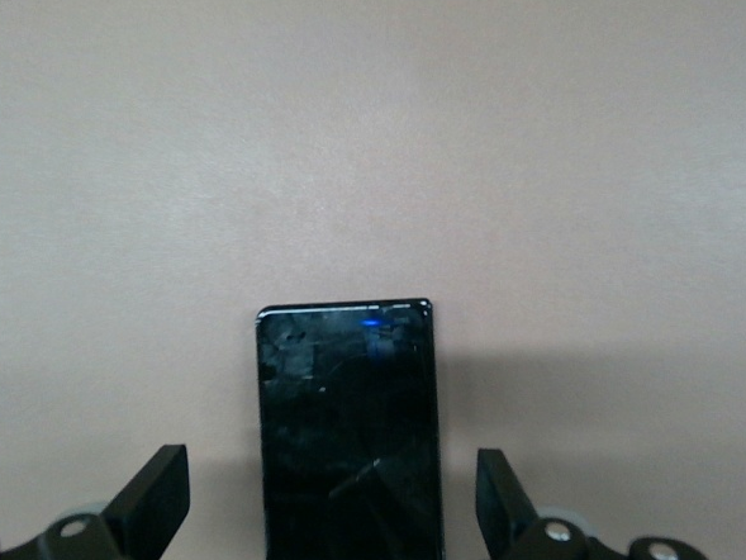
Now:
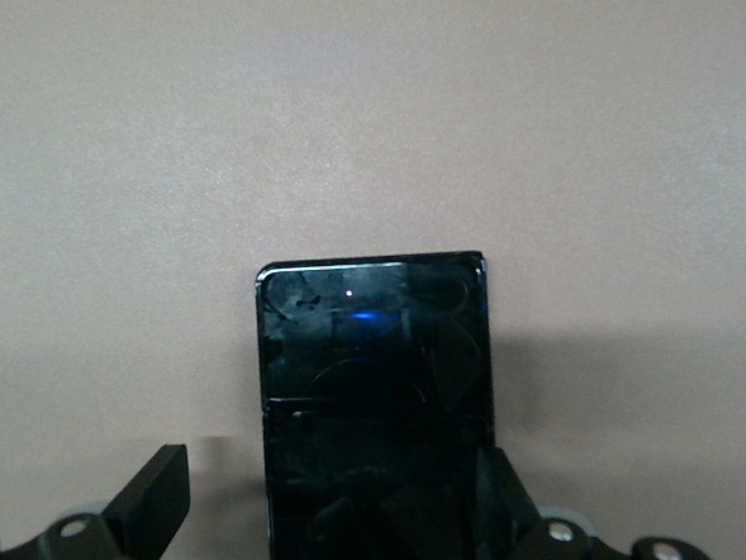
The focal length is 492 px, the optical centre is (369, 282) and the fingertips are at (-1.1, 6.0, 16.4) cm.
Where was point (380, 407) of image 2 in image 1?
[351, 417]
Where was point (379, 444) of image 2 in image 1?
[350, 445]
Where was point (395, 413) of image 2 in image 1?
[363, 422]
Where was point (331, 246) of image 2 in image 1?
[314, 292]
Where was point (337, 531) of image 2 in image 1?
[318, 513]
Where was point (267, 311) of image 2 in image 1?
[265, 343]
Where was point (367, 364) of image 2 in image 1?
[341, 384]
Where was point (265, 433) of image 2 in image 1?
[261, 438]
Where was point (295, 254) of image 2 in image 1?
[286, 298]
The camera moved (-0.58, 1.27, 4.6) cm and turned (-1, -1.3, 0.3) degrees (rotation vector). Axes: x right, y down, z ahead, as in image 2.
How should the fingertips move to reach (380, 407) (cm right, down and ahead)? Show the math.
Same point in image 1: (351, 417)
Lens distortion: small
With the camera's turn undone = (351, 417) rotated by (1, 1.3, -0.3) degrees = (363, 408)
Shift in x = 363 − 380 = -17 px
Pixels from centre = 363 − 369 = -6 px
Depth = (focal length × move right − pixels from centre × move ahead) / shift = (492 × (-0.58) − (-6) × 4.6) / (-17) = (-285.36 − (-27.6)) / (-17) = -257.76 / (-17) = 15.2 cm
Right of the camera = (x − centre x) × depth / focal length = (380 − 369) × 15.2 / 492 = 0.3 cm
Down from the camera = (y − centre y) × depth / focal length = (407 − 282) × 15.2 / 492 = 3.9 cm
From the fingertips = (right, down, depth) − fingertips = (0.3, 3.9, 15.2) − (-1.1, 6.0, 16.4) = (1.4, -2.1, -1.2) cm
Between the fingers? no
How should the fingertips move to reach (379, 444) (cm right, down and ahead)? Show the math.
Same point in image 1: (350, 445)
Lens distortion: small
With the camera's turn undone = (350, 445) rotated by (1, 1.3, -0.3) degrees = (362, 435)
Shift in x = 362 − 379 = -17 px
Pixels from centre = 362 − 369 = -7 px
Depth = (focal length × move right − pixels from centre × move ahead) / shift = (492 × (-0.58) − (-7) × 4.6) / (-17) = (-285.36 − (-32.2)) / (-17) = -253.16 / (-17) = 14.9 cm
Right of the camera = (x − centre x) × depth / focal length = (379 − 369) × 14.9 / 492 = 0.3 cm
Down from the camera = (y − centre y) × depth / focal length = (444 − 282) × 14.9 / 492 = 4.9 cm
From the fingertips = (right, down, depth) − fingertips = (0.3, 4.9, 14.9) − (-1.1, 6.0, 16.4) = (1.4, -1.1, -1.5) cm
Between the fingers? maybe
